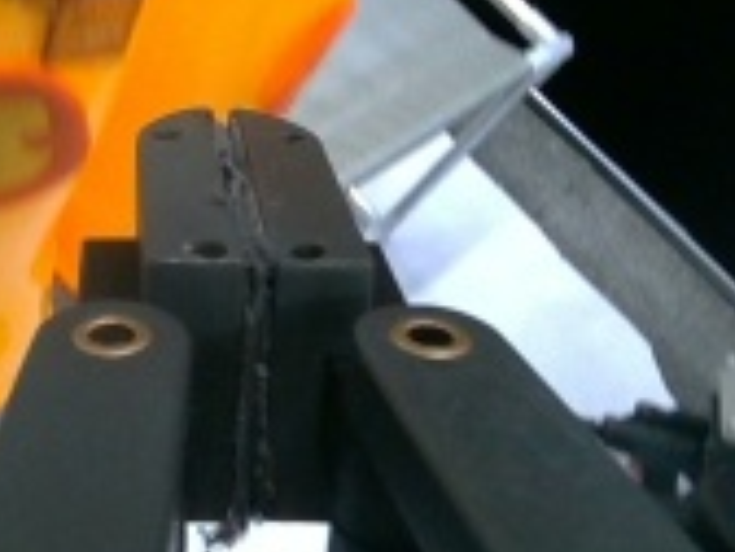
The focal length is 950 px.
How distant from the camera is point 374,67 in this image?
42.6 cm

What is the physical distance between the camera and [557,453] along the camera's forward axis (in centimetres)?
6.9

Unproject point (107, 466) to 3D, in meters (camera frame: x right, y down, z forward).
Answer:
(-0.017, 0.012, 0.061)

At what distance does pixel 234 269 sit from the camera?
8.5 cm

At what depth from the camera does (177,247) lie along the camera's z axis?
86 millimetres

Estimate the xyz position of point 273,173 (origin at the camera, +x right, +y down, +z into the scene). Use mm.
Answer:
(-10, -11, 104)

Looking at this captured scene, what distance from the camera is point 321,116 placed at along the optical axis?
0.401m

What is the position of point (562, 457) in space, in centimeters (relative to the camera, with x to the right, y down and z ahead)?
(1.2, 1.2, 6.8)

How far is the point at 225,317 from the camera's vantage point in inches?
3.40

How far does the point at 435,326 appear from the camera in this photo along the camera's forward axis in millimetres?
83

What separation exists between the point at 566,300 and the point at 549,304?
0.016 meters

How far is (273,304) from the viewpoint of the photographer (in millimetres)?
88

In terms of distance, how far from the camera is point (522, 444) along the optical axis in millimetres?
69
